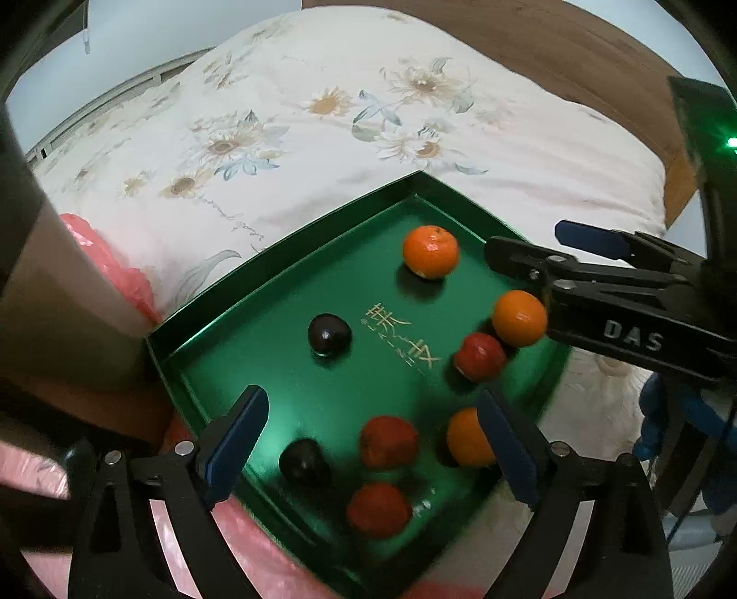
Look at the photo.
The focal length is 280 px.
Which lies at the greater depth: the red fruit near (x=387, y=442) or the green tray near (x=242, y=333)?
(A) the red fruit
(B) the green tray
B
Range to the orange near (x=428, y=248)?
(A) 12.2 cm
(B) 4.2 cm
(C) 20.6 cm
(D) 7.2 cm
C
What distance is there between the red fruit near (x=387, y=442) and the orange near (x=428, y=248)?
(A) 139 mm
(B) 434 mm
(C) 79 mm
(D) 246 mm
A
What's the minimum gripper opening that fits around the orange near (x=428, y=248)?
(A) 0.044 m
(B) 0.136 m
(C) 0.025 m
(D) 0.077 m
A
